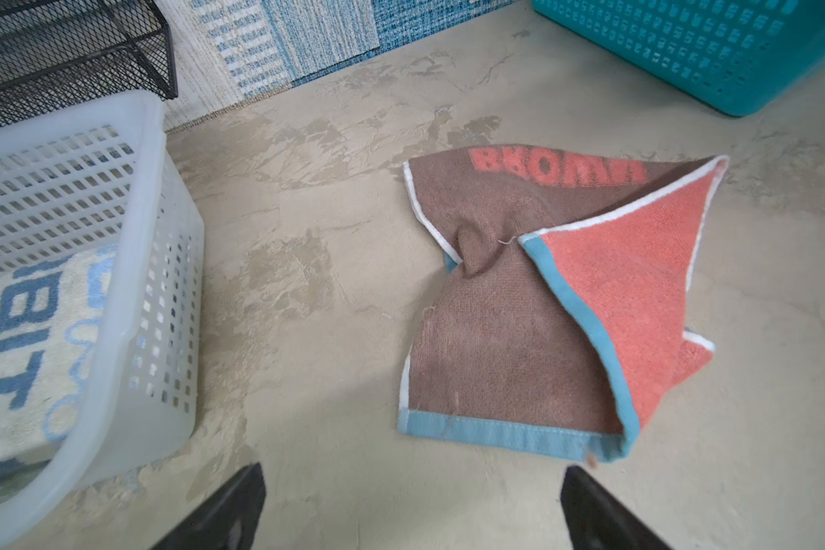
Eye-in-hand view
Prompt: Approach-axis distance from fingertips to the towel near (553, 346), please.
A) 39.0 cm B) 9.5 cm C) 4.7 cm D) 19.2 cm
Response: B

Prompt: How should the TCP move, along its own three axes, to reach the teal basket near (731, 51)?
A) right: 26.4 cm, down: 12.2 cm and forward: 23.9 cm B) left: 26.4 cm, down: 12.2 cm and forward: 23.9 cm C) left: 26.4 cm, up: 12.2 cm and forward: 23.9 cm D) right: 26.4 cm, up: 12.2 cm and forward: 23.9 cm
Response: D

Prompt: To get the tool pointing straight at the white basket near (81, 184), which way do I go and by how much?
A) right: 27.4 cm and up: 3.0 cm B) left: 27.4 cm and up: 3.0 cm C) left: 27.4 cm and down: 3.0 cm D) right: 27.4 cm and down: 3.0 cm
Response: B

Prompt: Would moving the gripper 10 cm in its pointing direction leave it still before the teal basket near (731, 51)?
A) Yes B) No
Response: A

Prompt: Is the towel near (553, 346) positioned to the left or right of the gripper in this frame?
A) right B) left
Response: A

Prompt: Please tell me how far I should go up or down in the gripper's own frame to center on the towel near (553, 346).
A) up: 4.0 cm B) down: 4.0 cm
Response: B

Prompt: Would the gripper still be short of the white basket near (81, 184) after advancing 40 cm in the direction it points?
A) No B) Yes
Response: A

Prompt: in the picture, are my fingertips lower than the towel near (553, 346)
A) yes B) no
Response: A

